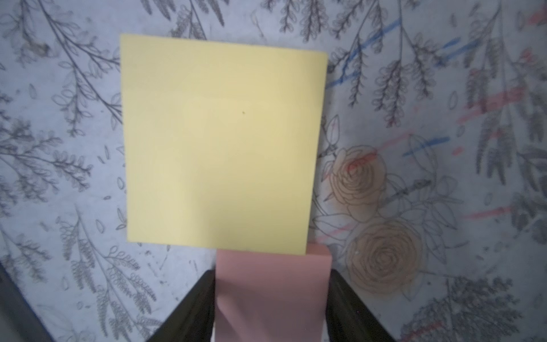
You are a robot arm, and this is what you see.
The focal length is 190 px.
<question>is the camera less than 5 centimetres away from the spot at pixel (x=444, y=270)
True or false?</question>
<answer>false</answer>
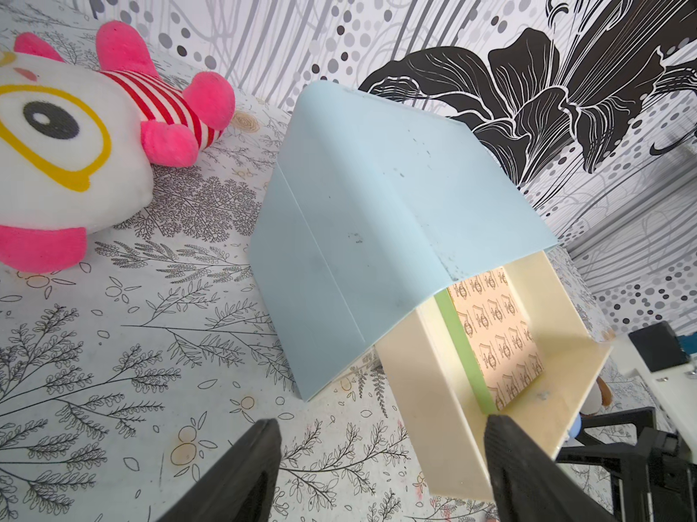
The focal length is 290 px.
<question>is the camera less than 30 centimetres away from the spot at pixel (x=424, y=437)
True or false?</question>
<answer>true</answer>
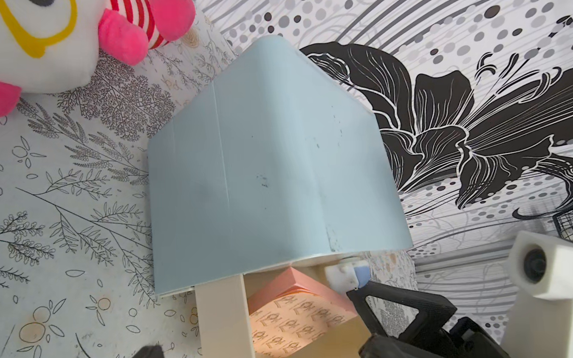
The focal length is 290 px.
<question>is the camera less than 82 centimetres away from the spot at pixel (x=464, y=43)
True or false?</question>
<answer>true</answer>
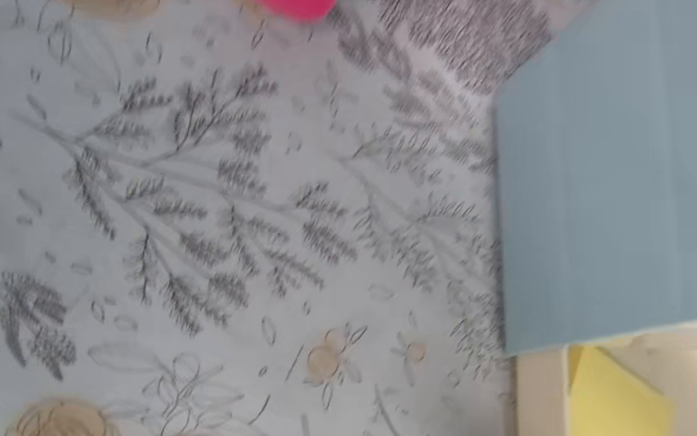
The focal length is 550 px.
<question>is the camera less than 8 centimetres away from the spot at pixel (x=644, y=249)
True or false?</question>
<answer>false</answer>
